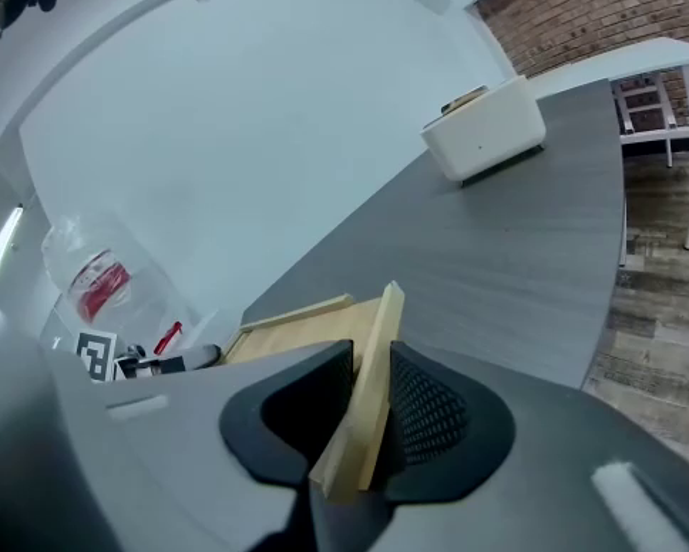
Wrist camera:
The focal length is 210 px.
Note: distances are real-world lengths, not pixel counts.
The Euclidean distance from the point at (298, 174) to the point at (375, 280) measures 58.6 centimetres.
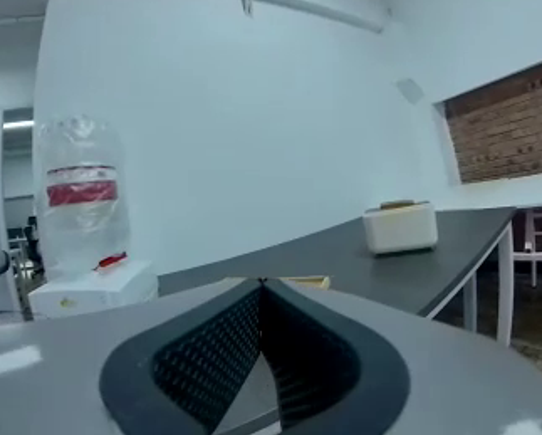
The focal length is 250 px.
The Euclidean distance from the point at (200, 98) to the point at (428, 123) measures 162.9 centimetres.
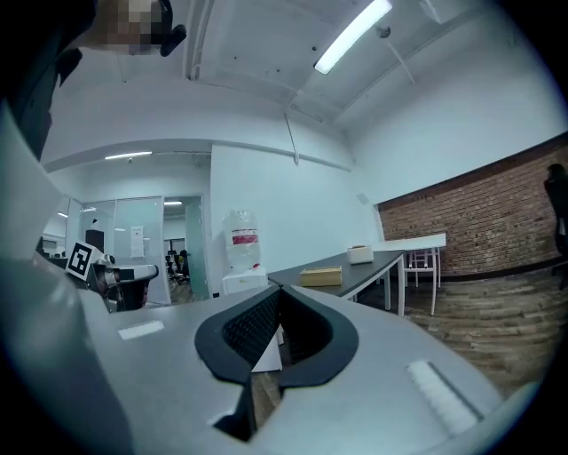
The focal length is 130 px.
The Euclidean distance from the point at (159, 224) to the point at (339, 135) measures 409.1 centimetres.
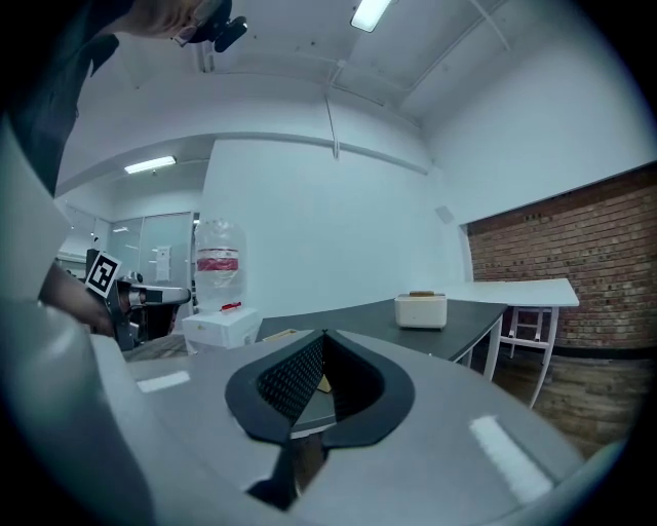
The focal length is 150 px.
The Euclidean distance from the point at (424, 127) to the point at (332, 272) measures 237.1 centimetres.
